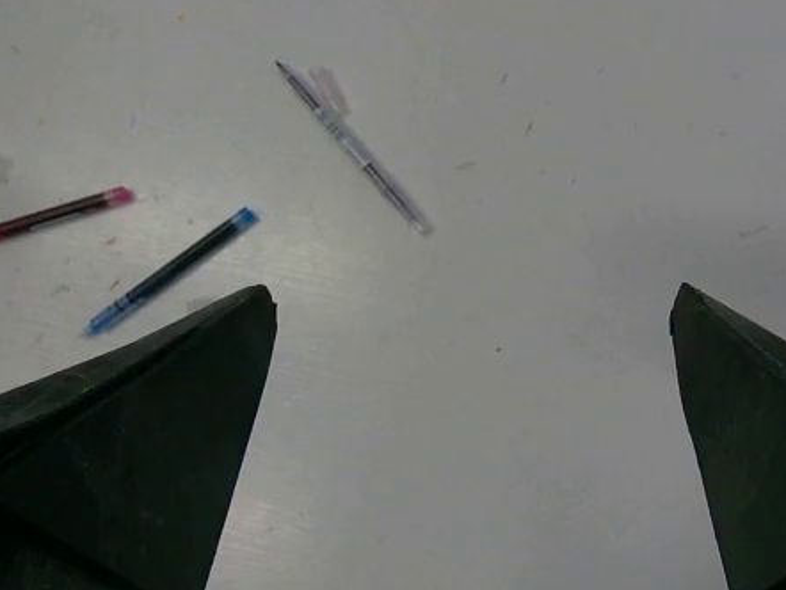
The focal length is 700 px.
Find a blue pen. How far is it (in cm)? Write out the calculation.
Location: (214, 240)
Endpoints: (86, 332), (252, 213)
Apparent size = √((252 - 86)² + (332 - 213)²) = 204 px
Physical size ≈ 11.7 cm
Depth = focal length · physical size / apparent size = 700 · 11.7 / 204 = 40.1 cm
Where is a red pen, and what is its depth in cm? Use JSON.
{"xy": [114, 196], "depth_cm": 42.2}
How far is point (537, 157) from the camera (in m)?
0.434
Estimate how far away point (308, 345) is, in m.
0.407
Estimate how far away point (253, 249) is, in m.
0.420
